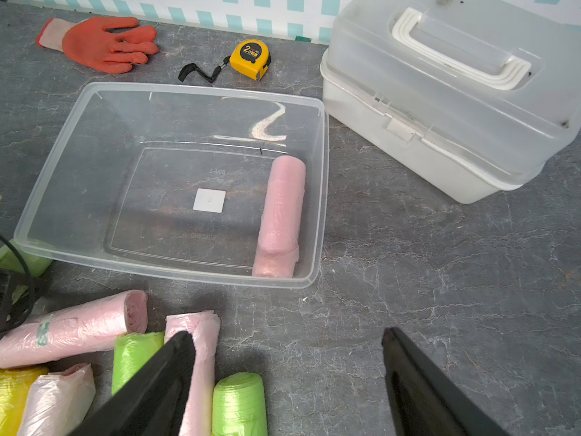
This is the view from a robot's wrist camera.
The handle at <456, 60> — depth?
About 9.8 inches from the camera.
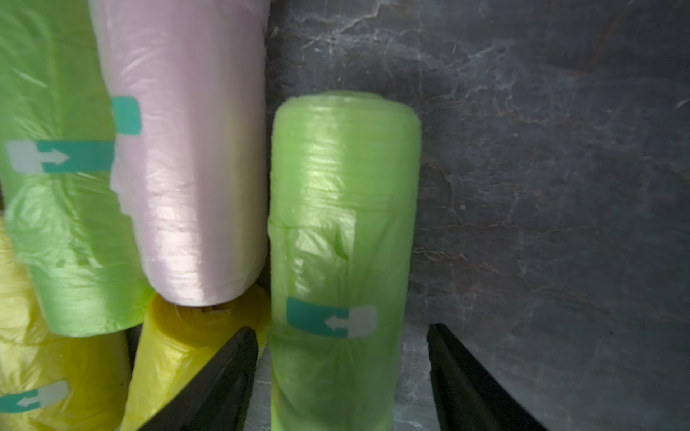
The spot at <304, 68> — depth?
About 4.2 inches from the camera.
